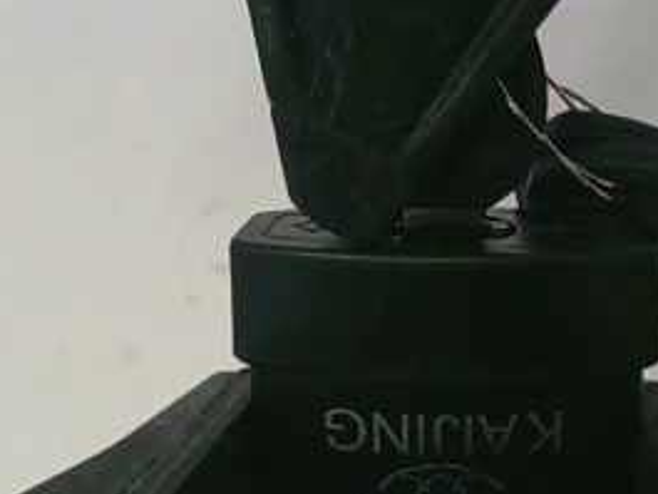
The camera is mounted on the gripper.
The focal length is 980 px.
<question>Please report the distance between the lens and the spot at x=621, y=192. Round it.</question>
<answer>approx. 0.13 metres</answer>
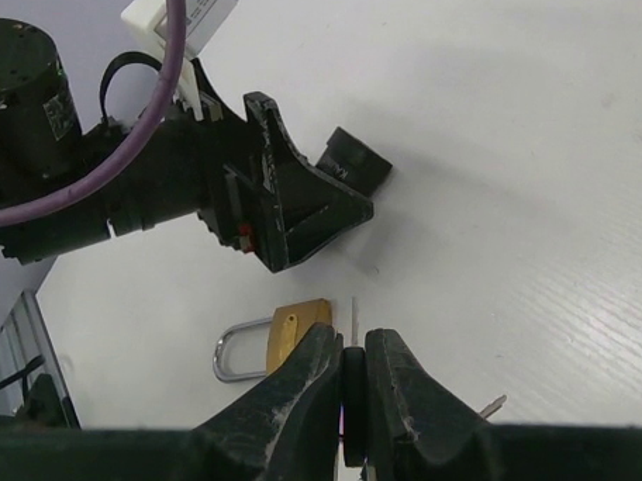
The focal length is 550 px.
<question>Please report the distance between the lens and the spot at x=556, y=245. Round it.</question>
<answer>approx. 0.29 metres</answer>
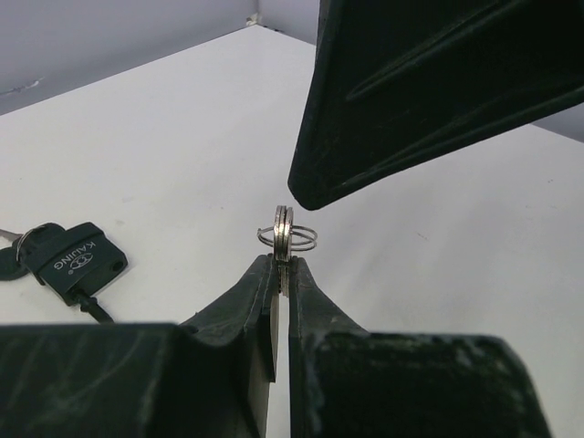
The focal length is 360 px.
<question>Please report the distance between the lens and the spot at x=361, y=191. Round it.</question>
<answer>approx. 0.38 metres</answer>
